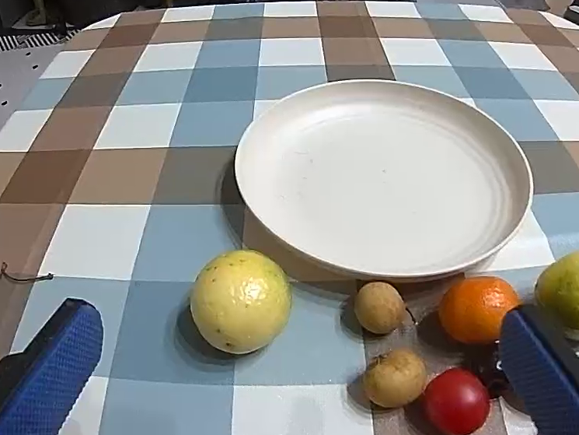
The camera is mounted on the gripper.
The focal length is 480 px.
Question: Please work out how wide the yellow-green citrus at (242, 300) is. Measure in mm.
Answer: The width of the yellow-green citrus at (242, 300) is 50 mm.

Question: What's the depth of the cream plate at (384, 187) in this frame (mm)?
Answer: Along the camera's viewing axis, the cream plate at (384, 187) is 322 mm out.

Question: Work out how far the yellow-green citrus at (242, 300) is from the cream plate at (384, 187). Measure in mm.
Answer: In the real scene, the yellow-green citrus at (242, 300) and the cream plate at (384, 187) are separated by 149 mm, point to point.

